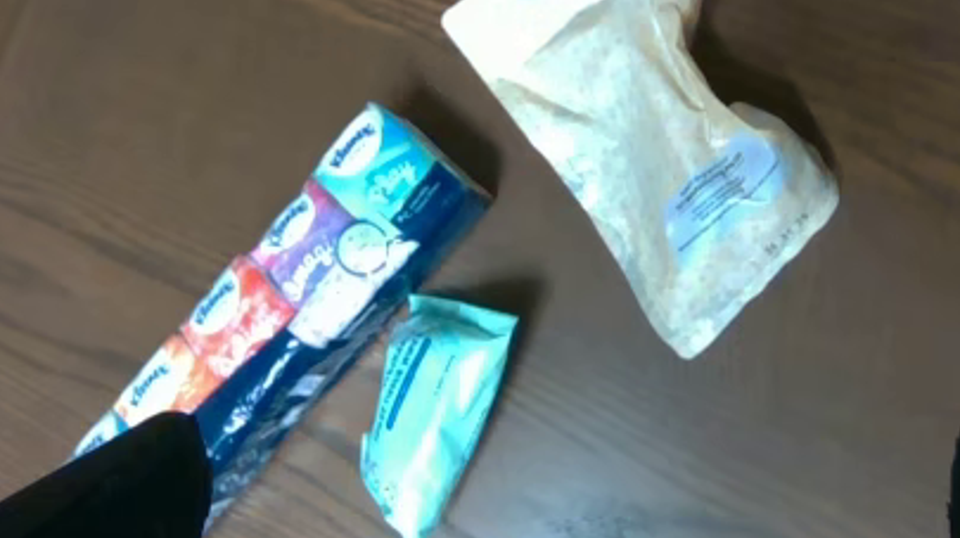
1. If a sideways scanning beam hits the beige pouch after the colourful tissue pack, is it travelling toward the left or right?
Right.
2. If the photo were rotated a quarter turn clockwise, would the colourful tissue pack end up nearer the bottom or top?
Top.
3. If an object at the centre and the beige pouch were listed from left to right, would the beige pouch be listed before or after the centre object?
After.
4. Viewed upside down, would the beige pouch look lower in the photo than the colourful tissue pack?
Yes.
